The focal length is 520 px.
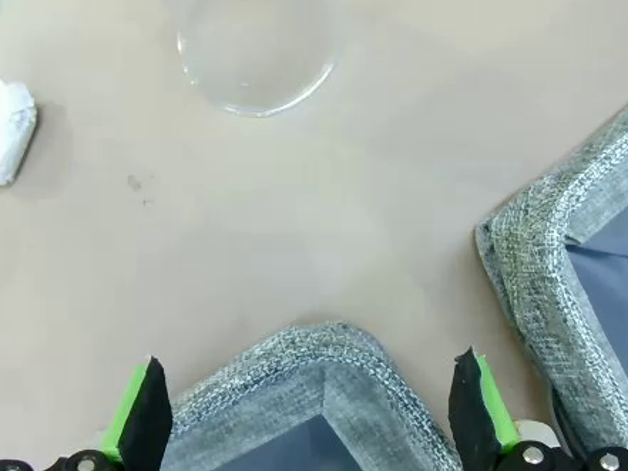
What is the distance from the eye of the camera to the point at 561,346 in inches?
6.34

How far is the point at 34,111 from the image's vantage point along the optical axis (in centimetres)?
25.5

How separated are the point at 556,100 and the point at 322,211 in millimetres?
134

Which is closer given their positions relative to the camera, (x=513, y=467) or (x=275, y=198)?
(x=513, y=467)

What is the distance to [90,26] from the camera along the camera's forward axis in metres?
0.270

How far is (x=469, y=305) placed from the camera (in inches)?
9.19

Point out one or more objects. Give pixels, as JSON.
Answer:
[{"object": "cup", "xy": [238, 9]}]

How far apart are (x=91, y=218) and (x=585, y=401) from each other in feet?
0.806

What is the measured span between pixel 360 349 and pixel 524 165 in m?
0.139

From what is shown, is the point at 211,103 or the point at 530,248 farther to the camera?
the point at 211,103

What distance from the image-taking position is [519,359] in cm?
22.8

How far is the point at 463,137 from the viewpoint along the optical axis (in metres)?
0.243

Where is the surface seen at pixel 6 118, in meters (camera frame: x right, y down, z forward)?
(-0.167, -0.065, 0.242)

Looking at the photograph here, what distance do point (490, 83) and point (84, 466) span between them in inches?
9.46

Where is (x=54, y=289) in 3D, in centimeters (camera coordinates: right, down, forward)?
(-14.0, 2.9, 25.4)

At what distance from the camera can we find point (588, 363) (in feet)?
0.476

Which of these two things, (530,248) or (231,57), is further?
(231,57)

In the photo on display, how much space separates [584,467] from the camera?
0.087m
